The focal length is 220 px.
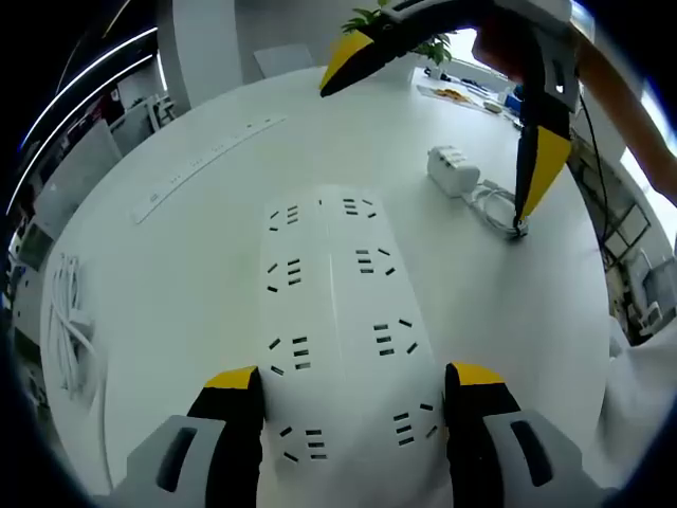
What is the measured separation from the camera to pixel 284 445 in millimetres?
74

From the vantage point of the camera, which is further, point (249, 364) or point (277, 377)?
point (249, 364)

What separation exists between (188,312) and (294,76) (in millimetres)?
915

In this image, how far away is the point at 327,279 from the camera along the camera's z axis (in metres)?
0.12

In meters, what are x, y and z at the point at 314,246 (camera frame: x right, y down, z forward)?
(-0.019, -0.010, 0.130)

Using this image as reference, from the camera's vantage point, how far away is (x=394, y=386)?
0.292ft

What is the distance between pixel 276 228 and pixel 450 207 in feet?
0.52

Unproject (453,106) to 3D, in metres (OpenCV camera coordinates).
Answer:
(0.271, -0.405, 0.423)

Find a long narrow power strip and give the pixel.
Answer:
[204,161]

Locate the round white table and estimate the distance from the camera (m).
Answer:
(190, 265), 0.158 m

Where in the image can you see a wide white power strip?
(336,307)

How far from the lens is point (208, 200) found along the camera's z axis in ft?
0.66

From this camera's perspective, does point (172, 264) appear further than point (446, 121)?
No

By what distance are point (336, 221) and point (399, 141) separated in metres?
0.20

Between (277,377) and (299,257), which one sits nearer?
(277,377)

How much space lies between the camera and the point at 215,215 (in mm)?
189

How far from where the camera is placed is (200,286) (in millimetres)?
147

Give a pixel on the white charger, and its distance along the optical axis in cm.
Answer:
(453, 169), 18.0 cm

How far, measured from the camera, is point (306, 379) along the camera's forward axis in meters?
0.09

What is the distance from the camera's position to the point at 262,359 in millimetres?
100

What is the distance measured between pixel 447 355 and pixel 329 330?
79 mm
